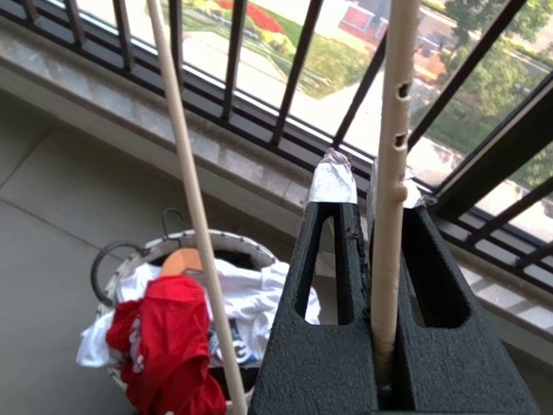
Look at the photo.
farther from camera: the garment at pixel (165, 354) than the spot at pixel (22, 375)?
nope

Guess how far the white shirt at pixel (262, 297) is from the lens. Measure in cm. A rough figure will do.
99 cm

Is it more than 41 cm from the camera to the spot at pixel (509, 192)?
yep

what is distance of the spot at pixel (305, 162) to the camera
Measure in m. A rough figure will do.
1.14 m

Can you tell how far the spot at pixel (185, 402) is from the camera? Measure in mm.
894 mm

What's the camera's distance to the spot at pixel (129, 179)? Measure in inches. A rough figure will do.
56 in

